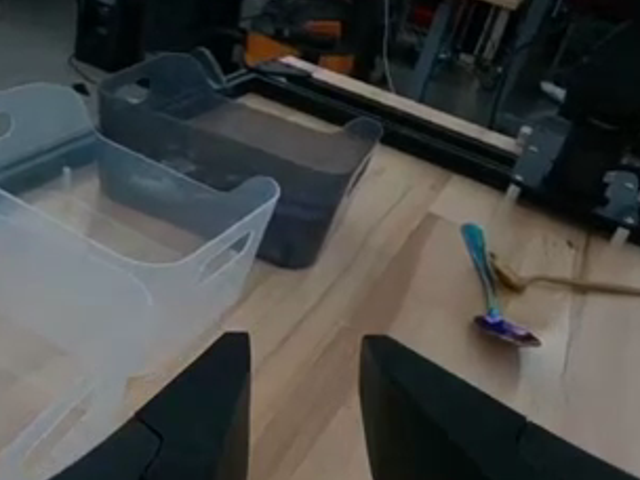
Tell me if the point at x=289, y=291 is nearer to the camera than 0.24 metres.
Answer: no
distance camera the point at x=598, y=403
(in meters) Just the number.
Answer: 0.454
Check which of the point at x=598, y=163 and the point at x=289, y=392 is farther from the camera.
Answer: point at x=598, y=163
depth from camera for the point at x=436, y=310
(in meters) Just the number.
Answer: 0.494
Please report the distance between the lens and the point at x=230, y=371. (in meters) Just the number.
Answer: 0.088
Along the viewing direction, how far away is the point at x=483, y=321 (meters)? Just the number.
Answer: 0.479
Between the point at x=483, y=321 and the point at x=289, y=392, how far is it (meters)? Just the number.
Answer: 0.166
